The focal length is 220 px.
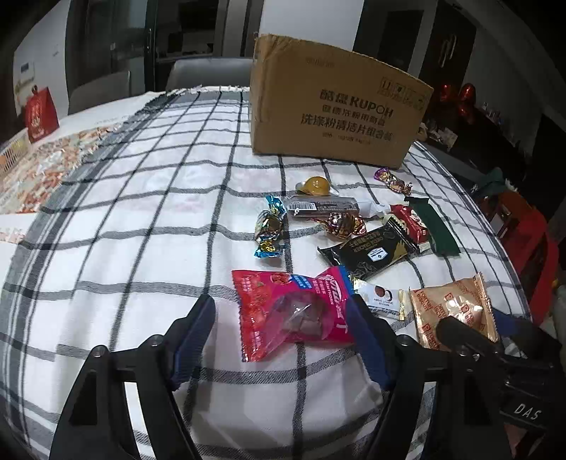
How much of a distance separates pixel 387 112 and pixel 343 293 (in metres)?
0.235

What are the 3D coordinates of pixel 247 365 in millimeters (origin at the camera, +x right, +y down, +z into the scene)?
(-19, 71, 109)

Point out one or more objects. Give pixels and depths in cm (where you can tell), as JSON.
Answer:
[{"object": "red gift bag", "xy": [41, 115]}, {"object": "pink snack packet", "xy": [294, 311], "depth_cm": 11.3}, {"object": "yellow capsule", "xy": [317, 186], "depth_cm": 20.6}, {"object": "cardboard box", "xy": [333, 106], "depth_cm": 21.0}]

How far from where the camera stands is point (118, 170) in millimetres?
210

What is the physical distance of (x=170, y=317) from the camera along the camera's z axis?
0.390ft

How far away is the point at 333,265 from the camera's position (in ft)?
0.490

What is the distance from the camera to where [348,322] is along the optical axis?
0.104m

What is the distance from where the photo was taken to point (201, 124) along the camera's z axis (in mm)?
311

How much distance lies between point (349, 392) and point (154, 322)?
12.8 centimetres

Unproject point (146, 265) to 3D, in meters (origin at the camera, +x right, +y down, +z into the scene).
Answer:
(-0.099, 0.018, 0.139)

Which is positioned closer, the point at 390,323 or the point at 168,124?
the point at 390,323

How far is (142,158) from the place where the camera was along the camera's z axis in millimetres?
229

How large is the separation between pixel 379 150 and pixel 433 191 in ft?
0.392

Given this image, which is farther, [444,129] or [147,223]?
[444,129]

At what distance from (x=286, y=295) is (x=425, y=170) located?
0.388m

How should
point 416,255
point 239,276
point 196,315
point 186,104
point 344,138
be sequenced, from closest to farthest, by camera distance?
point 196,315, point 239,276, point 416,255, point 344,138, point 186,104

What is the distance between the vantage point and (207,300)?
106 mm

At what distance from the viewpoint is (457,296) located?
12.1 cm
